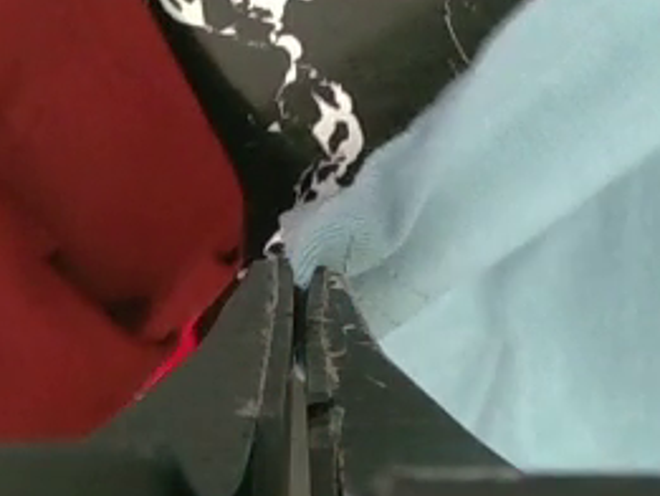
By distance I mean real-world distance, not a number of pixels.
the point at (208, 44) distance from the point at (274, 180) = 2.2 in
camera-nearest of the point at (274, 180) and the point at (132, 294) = The point at (132, 294)
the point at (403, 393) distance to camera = 3.9 in
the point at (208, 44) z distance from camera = 13.7 in
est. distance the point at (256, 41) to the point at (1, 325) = 5.4 in
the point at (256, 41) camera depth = 13.5 in
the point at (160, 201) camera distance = 11.5 in
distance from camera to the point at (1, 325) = 10.5 in
